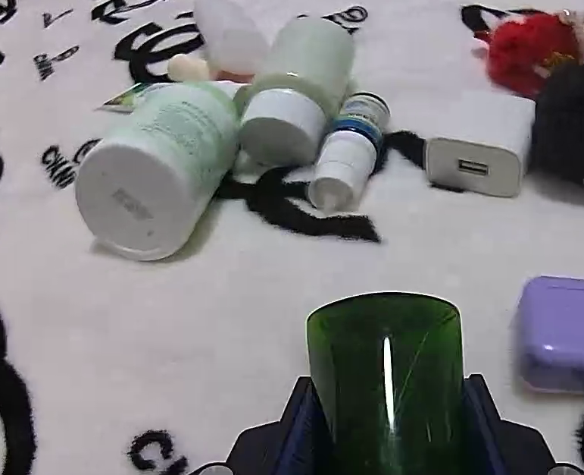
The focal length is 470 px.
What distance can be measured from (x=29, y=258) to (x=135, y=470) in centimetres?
11.1

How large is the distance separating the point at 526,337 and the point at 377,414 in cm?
4.6

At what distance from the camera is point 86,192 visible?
0.153 metres

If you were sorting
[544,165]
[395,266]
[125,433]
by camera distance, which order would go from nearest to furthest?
[125,433] → [395,266] → [544,165]

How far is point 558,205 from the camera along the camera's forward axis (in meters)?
0.153

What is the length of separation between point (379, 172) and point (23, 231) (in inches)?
6.41

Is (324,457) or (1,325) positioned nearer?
(324,457)

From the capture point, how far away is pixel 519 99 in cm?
18.4

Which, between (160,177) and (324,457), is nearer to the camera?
(324,457)

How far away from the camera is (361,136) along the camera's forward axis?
0.608 ft

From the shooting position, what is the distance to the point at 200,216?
161 millimetres

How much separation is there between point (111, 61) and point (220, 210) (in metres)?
0.224

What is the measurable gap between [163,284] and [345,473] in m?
0.091

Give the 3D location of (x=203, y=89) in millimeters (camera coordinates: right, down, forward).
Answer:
(-38, -60, 184)

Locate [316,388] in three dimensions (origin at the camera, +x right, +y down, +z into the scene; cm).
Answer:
(0.5, 3.5, 10.5)

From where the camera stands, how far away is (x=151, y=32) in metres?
0.340

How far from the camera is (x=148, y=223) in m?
0.156

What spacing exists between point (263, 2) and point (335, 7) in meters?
0.074

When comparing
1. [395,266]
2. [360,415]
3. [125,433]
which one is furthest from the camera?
[395,266]

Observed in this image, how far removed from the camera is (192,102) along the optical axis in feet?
0.566

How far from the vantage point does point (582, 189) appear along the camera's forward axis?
158 mm

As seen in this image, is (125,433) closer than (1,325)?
Yes

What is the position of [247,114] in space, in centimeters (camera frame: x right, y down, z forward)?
(-2.0, -5.1, 19.1)
